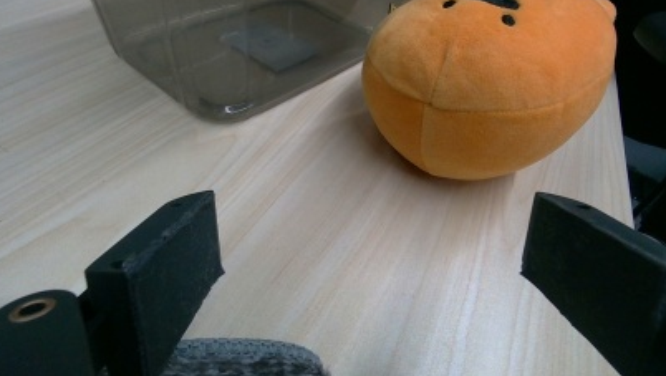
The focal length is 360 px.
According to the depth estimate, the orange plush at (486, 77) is 15 cm from the camera.
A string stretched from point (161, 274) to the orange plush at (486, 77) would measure 14 cm.
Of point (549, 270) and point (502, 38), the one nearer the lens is point (549, 270).
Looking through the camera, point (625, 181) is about 24 cm away.
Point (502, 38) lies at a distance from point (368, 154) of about 10 cm.
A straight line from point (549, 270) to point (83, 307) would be 10 cm long.
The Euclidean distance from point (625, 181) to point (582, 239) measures 22 cm.
